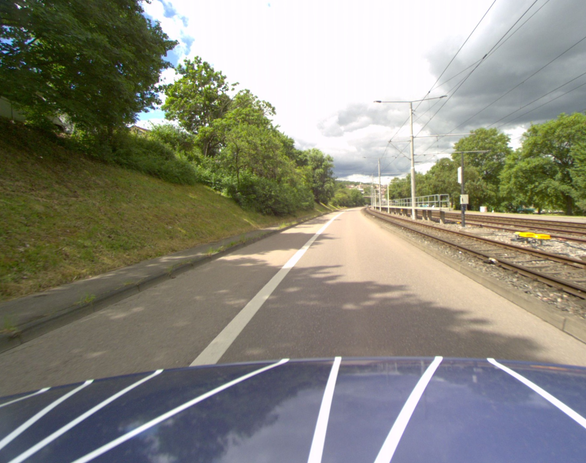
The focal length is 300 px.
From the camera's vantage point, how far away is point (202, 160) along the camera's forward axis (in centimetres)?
2949

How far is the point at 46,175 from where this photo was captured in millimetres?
11732

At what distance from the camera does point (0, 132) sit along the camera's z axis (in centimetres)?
1322

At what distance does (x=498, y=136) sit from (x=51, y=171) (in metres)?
62.9

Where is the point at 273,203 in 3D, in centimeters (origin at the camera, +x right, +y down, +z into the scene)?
(-133, -228, 2452)

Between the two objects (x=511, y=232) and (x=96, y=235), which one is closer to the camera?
(x=96, y=235)

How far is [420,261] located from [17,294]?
8.43m

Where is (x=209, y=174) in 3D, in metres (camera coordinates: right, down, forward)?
(-6.61, -4.78, 25.49)

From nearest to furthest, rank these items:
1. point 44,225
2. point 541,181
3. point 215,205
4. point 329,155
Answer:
1. point 44,225
2. point 215,205
3. point 541,181
4. point 329,155

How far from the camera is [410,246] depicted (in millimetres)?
10498

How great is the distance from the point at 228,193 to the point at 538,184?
35067 mm

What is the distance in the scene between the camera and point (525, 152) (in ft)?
110

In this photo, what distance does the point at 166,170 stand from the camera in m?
19.9

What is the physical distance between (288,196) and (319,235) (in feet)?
48.9

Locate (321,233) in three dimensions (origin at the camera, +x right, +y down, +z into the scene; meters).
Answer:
(1.81, 0.09, 17.25)

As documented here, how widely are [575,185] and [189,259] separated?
4442cm

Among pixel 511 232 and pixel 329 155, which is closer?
pixel 511 232

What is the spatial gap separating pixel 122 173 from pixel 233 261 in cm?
1033

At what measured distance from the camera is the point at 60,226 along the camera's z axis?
8789mm

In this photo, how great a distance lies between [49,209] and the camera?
944 centimetres

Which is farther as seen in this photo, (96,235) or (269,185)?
(269,185)

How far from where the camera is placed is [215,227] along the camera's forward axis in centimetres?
1477

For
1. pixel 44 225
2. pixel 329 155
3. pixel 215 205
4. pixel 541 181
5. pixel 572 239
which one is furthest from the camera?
pixel 329 155
